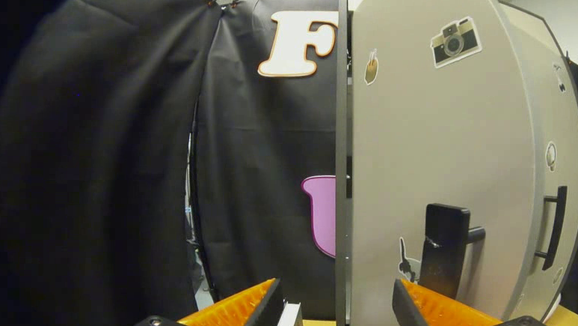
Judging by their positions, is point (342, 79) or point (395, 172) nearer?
point (395, 172)

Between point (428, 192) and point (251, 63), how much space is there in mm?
708

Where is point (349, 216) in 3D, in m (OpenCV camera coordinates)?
(0.079, 0.080, 0.302)

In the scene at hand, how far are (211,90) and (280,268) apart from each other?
647mm

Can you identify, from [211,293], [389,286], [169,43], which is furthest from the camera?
[211,293]

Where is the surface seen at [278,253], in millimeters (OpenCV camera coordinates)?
(-40, 298, 658)

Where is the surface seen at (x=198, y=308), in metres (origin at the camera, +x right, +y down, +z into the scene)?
(-0.358, 0.560, 0.661)

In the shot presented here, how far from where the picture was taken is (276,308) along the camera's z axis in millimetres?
122

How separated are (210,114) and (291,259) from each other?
54.1 centimetres

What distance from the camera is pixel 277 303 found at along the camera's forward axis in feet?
0.412

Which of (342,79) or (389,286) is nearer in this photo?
(389,286)

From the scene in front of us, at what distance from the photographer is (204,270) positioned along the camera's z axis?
662 mm

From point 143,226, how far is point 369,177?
592 millimetres

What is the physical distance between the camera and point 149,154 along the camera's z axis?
1.871 ft

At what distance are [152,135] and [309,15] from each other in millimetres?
632

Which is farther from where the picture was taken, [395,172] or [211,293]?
[211,293]

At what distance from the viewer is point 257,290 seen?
4.96 inches

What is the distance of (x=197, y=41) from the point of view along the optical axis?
0.639 metres

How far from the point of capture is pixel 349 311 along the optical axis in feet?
0.950

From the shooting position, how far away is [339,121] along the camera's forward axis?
30.9 centimetres

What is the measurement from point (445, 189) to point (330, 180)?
0.473m

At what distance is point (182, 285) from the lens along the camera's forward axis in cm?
58.0

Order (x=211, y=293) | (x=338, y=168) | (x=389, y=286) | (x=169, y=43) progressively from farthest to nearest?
1. (x=211, y=293)
2. (x=169, y=43)
3. (x=338, y=168)
4. (x=389, y=286)
